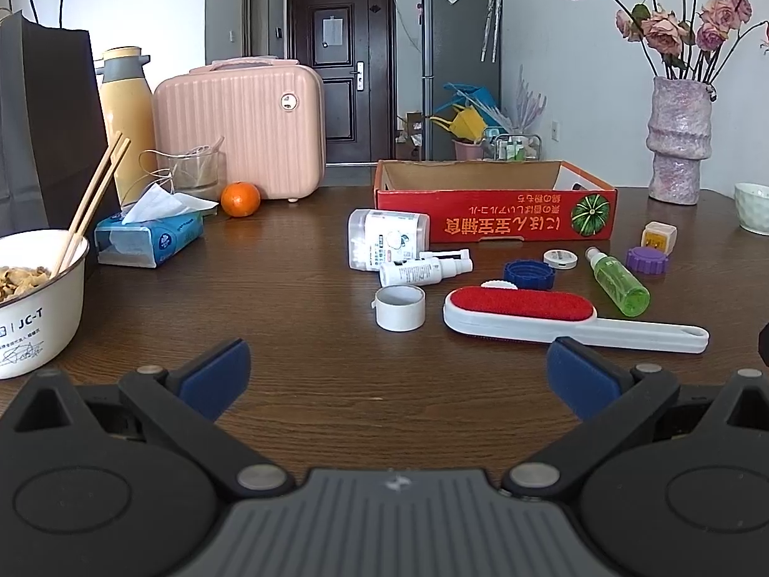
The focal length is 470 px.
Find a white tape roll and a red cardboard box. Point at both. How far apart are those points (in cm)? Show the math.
White tape roll: pixel (401, 307), depth ~ 39.4 cm
Red cardboard box: pixel (477, 200), depth ~ 58.4 cm
Difference in the image plane ~ 14.0 cm
Depth difference = 58.4 - 39.4 = 19.0 cm
Distance = sqrt(difference in the image plane**2 + depth difference**2) = sqrt(14.0**2 + 19.0**2) = 23.6 cm
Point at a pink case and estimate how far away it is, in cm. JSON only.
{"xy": [265, 104], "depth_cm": 74.1}
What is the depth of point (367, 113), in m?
5.00
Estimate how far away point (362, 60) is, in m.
4.82
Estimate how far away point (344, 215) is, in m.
0.73
